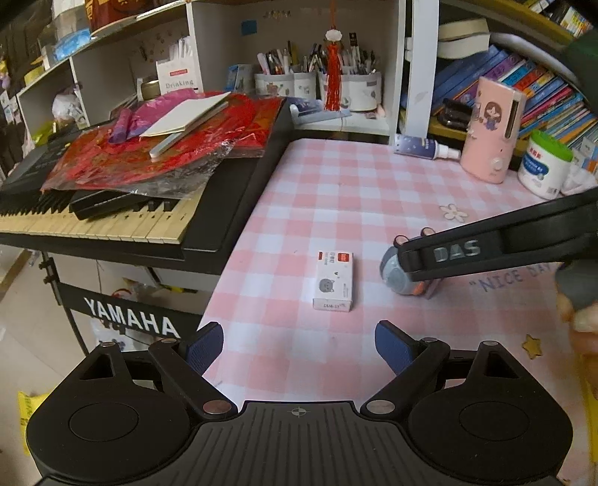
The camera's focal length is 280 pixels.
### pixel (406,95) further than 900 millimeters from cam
no

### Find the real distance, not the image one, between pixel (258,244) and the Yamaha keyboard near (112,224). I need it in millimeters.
199 millimeters

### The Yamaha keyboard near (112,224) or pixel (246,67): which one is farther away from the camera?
pixel (246,67)

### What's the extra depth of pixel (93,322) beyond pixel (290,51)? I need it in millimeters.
300 millimeters

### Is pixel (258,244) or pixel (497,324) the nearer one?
pixel (497,324)

